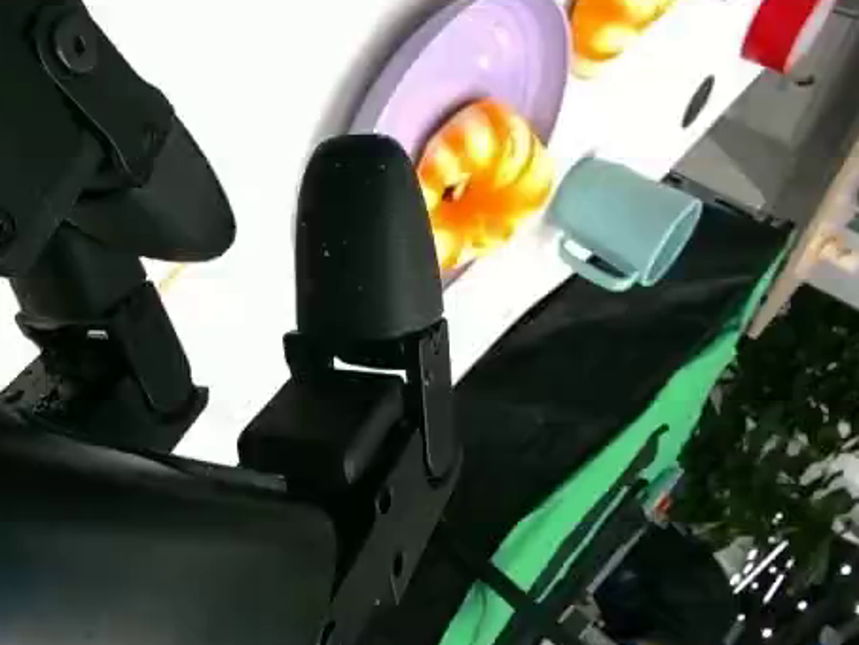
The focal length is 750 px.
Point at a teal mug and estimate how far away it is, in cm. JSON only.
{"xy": [613, 215], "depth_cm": 57.5}
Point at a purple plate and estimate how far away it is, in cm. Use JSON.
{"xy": [495, 44], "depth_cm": 39.9}
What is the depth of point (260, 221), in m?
0.34
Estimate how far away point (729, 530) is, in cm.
393.8
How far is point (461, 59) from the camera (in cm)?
38.5
